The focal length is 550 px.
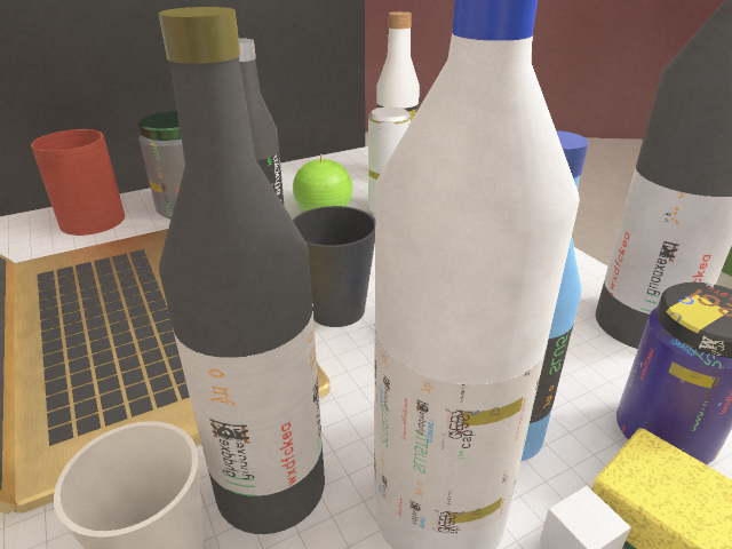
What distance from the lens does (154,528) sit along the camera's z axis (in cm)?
26.9

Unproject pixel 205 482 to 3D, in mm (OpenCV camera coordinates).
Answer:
(-113, 146, 385)

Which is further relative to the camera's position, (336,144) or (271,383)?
(336,144)

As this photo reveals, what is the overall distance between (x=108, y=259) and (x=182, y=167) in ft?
0.484

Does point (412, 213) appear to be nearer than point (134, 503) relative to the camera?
Yes

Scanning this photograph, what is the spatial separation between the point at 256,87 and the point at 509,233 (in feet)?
1.451

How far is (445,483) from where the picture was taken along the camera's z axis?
28.6 centimetres

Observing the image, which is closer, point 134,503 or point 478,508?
point 478,508

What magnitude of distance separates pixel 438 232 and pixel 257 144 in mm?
419

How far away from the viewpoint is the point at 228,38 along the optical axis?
219 mm

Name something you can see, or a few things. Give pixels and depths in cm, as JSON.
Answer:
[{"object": "bottle", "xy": [239, 292], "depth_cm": 25.2}, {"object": "mug", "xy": [79, 181], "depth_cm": 65.6}, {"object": "jar", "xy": [684, 372], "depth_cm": 35.1}]

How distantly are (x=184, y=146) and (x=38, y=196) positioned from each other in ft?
2.478

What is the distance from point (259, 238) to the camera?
25.3 cm

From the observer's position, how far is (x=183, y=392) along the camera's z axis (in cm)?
44.0

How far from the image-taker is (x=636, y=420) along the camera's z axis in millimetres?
395

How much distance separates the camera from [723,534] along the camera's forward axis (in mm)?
308

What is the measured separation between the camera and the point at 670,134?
1.357 ft

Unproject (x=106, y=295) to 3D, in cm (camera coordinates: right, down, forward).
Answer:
(-26.4, 2.2, 55.6)
